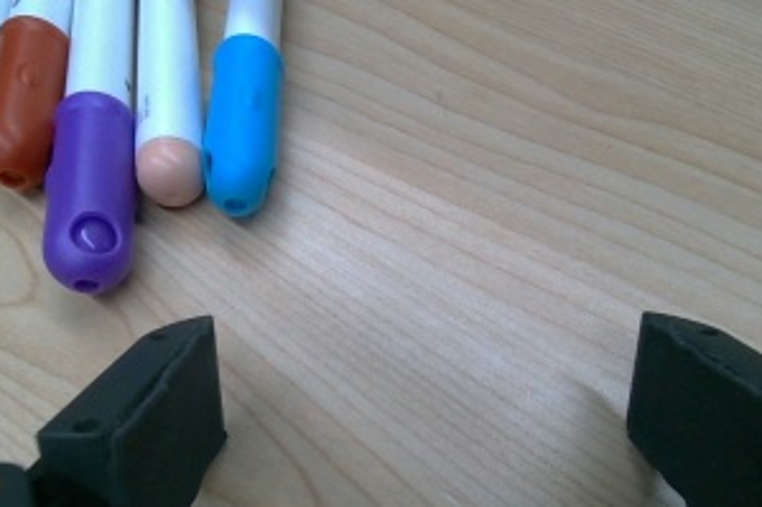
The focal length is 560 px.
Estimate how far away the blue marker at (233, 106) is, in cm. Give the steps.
Actual span: about 1.5 cm
Endpoints: (209, 105), (278, 109)
Apparent span = sqrt((278 - 209)^2 + (109 - 105)^2) = 69 px
Depth = focal length * actual span / apparent span = 560 * 1.5 / 69 = 12.2 cm
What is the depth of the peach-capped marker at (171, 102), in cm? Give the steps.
Actual span: about 1.3 cm
Endpoints: (140, 103), (201, 102)
Apparent span = sqrt((201 - 140)^2 + (103 - 102)^2) = 61 px
Depth = focal length * actual span / apparent span = 560 * 1.3 / 61 = 11.9 cm
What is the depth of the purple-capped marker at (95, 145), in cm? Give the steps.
Actual span: about 1.6 cm
Endpoints: (53, 143), (132, 147)
Apparent span = sqrt((132 - 53)^2 + (147 - 143)^2) = 79 px
Depth = focal length * actual span / apparent span = 560 * 1.6 / 79 = 11.3 cm
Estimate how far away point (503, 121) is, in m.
0.144
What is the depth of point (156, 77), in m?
0.129
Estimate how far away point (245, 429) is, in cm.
10.3
